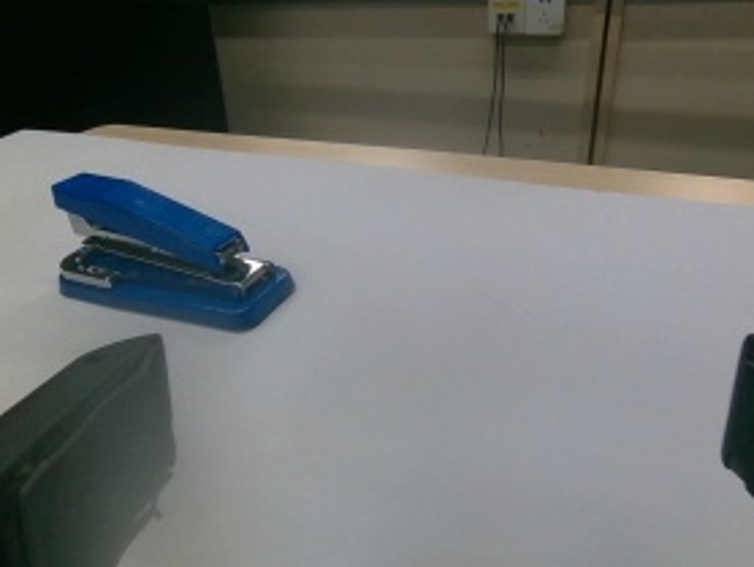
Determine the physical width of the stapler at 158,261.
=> Roughly 57 millimeters.
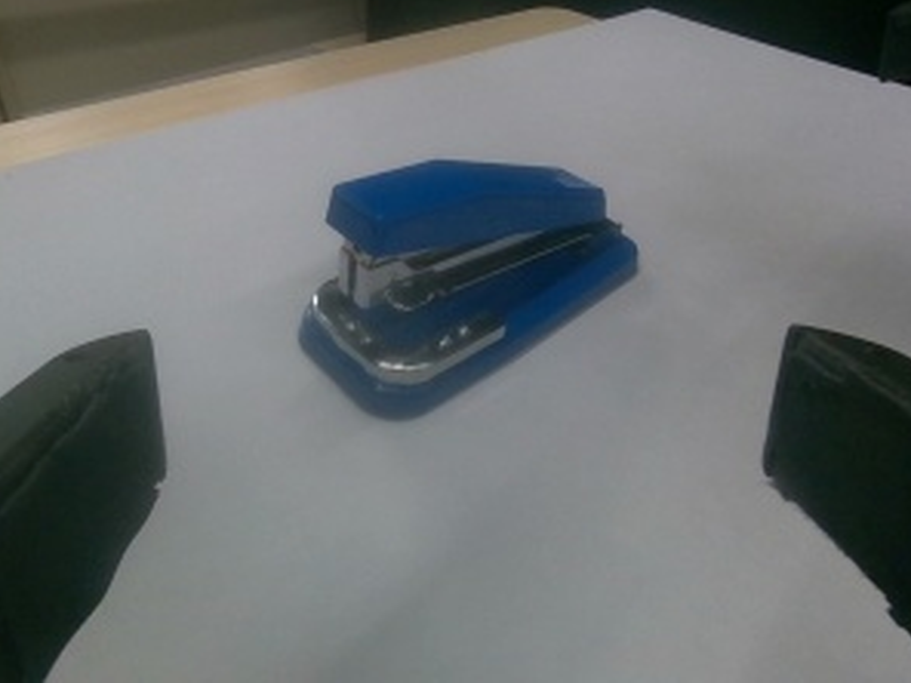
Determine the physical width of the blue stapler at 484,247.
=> Roughly 72 millimeters.
